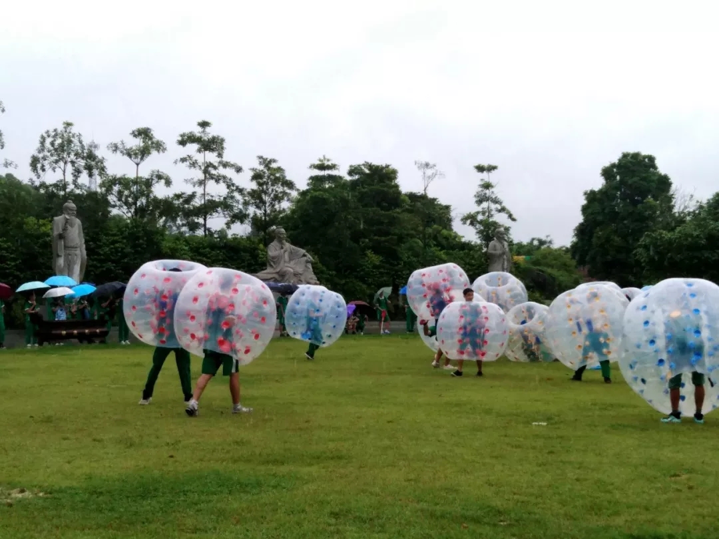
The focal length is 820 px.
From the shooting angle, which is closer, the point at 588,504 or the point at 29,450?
the point at 588,504

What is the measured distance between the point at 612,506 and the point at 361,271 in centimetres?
3484

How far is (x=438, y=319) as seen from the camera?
648 inches

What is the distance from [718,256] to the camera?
3525 cm

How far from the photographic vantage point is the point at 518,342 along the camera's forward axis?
19.1m

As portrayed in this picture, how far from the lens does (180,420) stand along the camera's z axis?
1026cm

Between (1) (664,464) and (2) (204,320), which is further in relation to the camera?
(2) (204,320)

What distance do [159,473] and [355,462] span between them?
1782 millimetres

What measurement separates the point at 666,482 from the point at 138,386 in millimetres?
9211

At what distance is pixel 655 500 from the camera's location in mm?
6324

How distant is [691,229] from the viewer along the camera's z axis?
36.2m

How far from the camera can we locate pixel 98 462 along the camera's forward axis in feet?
25.4

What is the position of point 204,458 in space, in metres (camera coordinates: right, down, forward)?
(-1.50, 1.82, 7.93)

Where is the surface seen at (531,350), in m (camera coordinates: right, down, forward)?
(4.02, 1.89, 19.25)

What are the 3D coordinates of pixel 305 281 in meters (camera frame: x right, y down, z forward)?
(-2.14, 0.49, 32.44)

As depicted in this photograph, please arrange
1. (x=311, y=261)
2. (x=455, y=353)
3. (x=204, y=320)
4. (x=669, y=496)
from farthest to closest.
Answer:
1. (x=311, y=261)
2. (x=455, y=353)
3. (x=204, y=320)
4. (x=669, y=496)

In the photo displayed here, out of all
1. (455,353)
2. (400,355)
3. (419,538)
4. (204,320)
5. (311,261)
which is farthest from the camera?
(311,261)

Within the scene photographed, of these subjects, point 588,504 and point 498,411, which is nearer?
point 588,504

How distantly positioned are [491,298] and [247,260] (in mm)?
18801

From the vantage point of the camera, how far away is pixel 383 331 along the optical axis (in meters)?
33.1

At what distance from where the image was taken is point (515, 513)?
600 cm

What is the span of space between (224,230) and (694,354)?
33580 mm

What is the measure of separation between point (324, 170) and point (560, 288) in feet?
48.8
